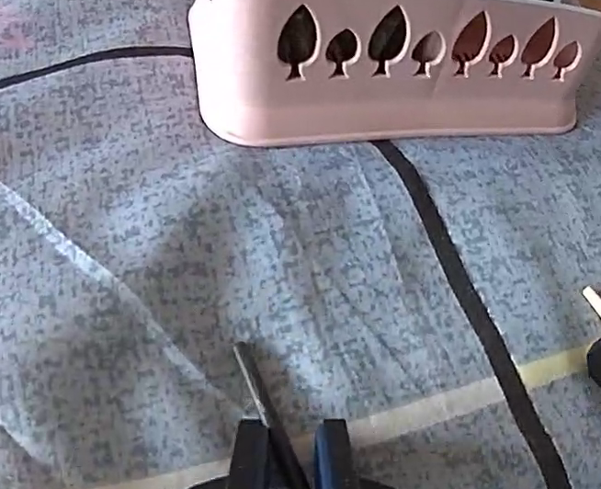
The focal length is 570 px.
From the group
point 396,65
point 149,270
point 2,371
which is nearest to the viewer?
point 2,371

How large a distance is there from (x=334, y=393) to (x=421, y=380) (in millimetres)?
22

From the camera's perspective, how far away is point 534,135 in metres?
0.19

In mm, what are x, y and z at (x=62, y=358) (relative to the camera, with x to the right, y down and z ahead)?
(-58, 27, 126)

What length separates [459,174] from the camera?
17.6cm

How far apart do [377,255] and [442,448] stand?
0.06m

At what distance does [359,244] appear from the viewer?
15.6 cm

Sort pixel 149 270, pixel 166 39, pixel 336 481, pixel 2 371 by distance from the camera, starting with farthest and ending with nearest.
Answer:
pixel 166 39
pixel 149 270
pixel 2 371
pixel 336 481

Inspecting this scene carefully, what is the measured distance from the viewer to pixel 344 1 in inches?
5.79

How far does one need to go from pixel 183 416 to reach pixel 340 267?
2.24 inches

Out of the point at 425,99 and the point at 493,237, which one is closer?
the point at 493,237

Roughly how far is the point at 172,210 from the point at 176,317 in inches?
1.33

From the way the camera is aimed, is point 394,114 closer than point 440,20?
No

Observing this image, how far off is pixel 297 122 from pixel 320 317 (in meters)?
0.07

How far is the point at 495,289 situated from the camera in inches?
5.98

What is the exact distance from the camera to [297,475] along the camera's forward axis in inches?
4.59

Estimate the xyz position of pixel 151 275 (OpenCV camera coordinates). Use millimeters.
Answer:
(-38, 8, 142)

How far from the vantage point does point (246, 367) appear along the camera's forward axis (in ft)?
0.43

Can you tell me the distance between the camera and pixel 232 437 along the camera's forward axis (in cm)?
12.1

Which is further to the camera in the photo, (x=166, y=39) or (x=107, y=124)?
(x=166, y=39)

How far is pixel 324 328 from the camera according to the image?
13.9 cm

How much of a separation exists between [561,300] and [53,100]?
17.6 centimetres

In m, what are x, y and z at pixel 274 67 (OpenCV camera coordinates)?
(-0.008, -0.053, 0.163)
